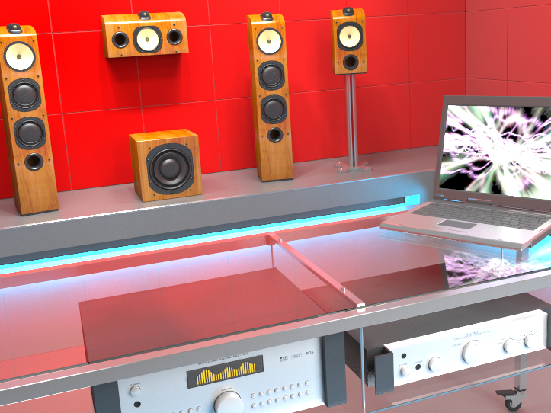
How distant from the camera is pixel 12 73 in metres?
3.62

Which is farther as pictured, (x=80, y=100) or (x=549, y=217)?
(x=80, y=100)

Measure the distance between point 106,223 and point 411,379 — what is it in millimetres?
2720

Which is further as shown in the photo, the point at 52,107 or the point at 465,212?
the point at 52,107

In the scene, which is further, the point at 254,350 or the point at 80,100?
the point at 80,100

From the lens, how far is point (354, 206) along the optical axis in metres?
4.44

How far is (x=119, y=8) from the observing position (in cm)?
425

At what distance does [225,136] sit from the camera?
184 inches

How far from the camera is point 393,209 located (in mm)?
1776

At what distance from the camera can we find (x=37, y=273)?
4.76 feet

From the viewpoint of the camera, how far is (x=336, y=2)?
15.5ft

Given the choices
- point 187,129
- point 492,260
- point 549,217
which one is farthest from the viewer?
point 187,129

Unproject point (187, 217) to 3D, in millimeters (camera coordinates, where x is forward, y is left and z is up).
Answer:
(3873, 500, -62)

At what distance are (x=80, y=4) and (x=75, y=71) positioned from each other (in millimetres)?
415

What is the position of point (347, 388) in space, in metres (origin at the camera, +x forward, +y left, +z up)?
(1.32, -0.14, -0.35)

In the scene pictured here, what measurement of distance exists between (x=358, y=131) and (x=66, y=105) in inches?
81.3

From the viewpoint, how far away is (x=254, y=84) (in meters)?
4.17

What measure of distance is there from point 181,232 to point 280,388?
2.95 m

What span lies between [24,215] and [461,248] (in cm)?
297

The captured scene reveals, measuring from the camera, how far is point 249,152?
4743 millimetres

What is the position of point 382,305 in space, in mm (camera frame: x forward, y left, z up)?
(1202, -189, -176)

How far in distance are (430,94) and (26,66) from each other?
9.63 ft

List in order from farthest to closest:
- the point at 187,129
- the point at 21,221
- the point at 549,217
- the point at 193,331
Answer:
the point at 187,129, the point at 21,221, the point at 549,217, the point at 193,331
